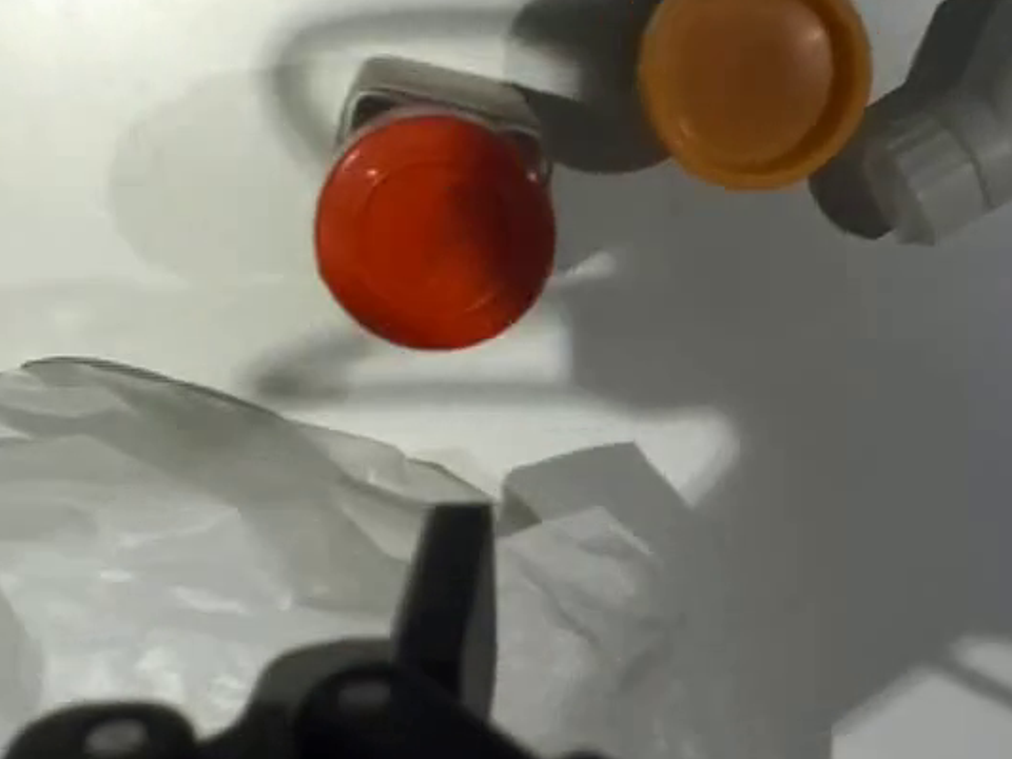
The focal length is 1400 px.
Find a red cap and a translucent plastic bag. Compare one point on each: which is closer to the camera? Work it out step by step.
Red cap: at (428, 204), depth: about 26.6 cm
Translucent plastic bag: at (48, 537), depth: about 30.7 cm
Compare the depths: 26.6 < 30.7
Closer to the camera: red cap
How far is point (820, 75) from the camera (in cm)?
30.8
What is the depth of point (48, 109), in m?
0.34
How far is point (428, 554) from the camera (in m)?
0.14
